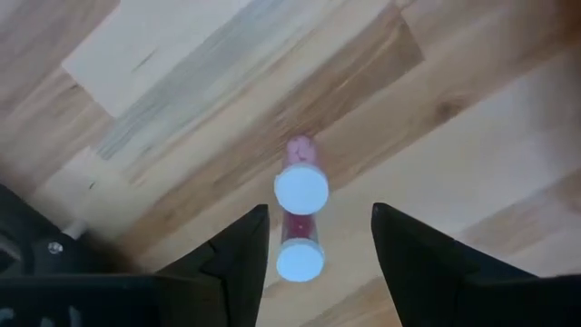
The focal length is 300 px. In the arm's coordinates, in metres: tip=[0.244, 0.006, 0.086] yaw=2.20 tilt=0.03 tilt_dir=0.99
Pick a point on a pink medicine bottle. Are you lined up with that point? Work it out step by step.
Pink medicine bottle: at (301, 184)
Spot straight below the gripper: (315, 187)
Error right in the image ≈ -0.005 m
Error up in the image ≈ 0.001 m
Image right, in the arm's axes = (cos(yaw), sin(yaw)) = (cos(2.20), sin(2.20)) = (-0.589, 0.808)
Image up, in the arm's axes = (-sin(yaw), cos(yaw)) = (-0.808, -0.589)
Move = error right · image right + error up · image up = -0.005 · (-0.589, 0.808) + 0.001 · (-0.808, -0.589) = (0.002, -0.005) m
Target = tip + move = (0.244, 0.006) + (0.002, -0.005) = (0.246, 0.001) m
Distance to move = √(0.002² + (-0.005)²) = 0.005 m
Lined up (within 0.02 m)? 0.005 < 0.02, so yes
